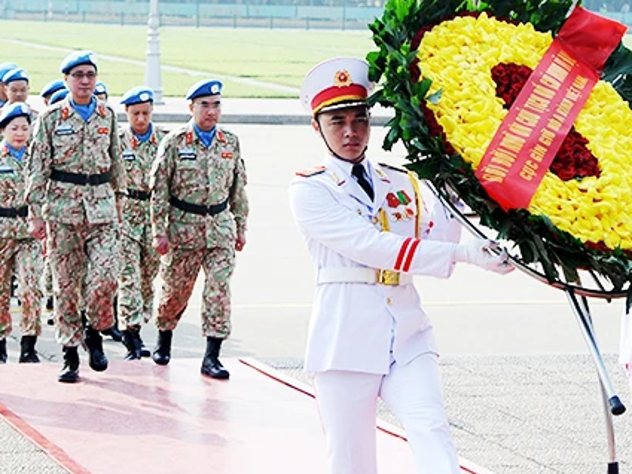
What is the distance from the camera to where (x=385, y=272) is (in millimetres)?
5601

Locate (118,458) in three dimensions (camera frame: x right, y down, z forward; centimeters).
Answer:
(-90, 101, 760)

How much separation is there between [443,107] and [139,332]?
5191mm

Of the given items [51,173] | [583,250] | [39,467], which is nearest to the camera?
[583,250]

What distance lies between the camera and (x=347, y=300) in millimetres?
5586

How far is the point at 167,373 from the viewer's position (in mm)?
9468

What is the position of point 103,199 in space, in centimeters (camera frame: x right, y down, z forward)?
(-119, -21, 930)

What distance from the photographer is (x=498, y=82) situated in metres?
5.43

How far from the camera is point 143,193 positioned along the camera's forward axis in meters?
10.5

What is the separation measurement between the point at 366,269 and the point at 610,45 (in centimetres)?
110

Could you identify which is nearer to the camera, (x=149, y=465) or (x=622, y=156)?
(x=622, y=156)

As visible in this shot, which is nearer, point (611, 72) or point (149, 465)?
point (611, 72)

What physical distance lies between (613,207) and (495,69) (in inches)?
23.8

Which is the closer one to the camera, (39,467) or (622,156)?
(622,156)

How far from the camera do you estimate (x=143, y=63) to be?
49.0 m

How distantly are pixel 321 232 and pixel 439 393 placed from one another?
0.66m

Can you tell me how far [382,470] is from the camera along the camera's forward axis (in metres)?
7.38

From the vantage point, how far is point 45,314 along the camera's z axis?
11.5m

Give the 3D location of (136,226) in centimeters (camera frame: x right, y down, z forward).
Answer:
(-114, -7, 1047)

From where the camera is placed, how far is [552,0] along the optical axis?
219 inches

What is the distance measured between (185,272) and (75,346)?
75 centimetres

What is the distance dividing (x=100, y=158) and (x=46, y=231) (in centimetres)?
51

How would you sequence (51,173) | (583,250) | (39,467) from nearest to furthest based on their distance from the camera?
(583,250) → (39,467) → (51,173)
